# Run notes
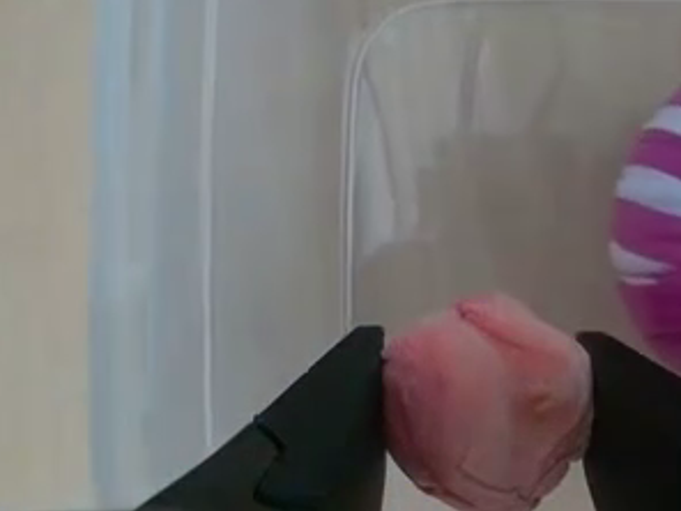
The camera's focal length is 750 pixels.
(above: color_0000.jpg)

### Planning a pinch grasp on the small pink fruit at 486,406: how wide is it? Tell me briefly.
27 mm wide.

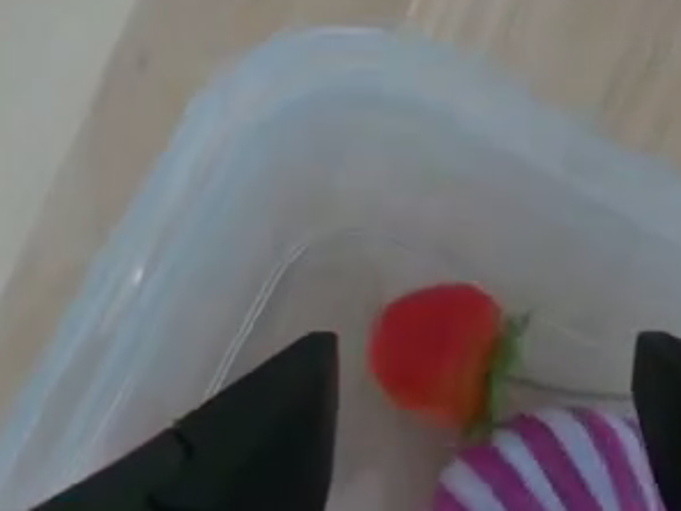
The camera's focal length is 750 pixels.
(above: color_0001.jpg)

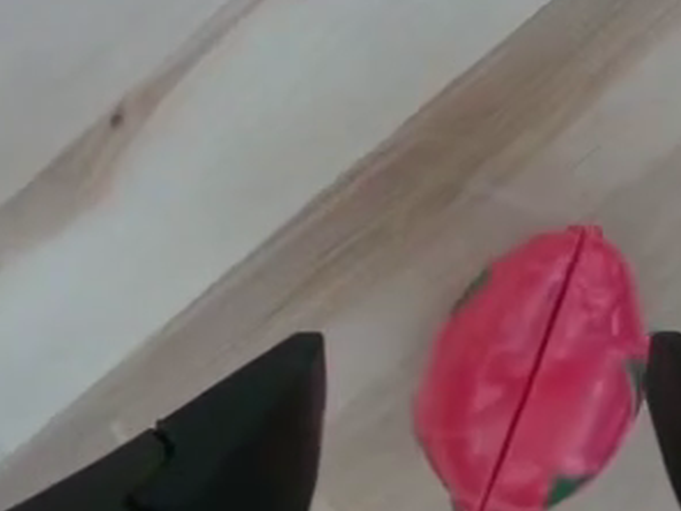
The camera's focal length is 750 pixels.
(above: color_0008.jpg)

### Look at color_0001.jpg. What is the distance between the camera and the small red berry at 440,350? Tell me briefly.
The camera is 145 mm from the small red berry at 440,350.

